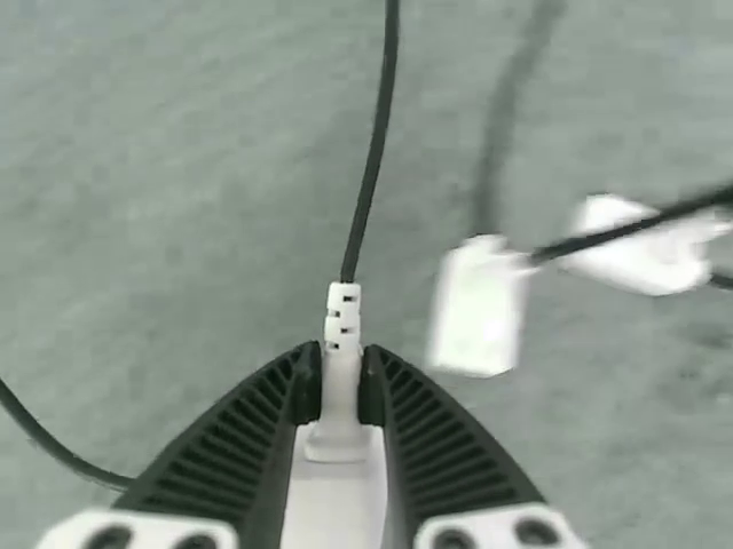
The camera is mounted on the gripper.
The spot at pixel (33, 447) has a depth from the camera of 202 millimeters.
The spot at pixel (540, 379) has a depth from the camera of 220 millimeters.
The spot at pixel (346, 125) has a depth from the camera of 238 millimeters.
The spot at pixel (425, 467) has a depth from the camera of 88 millimeters.
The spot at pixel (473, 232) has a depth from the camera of 232 millimeters.
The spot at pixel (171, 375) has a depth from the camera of 211 millimeters.
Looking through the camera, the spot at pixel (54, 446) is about 203 millimeters away.
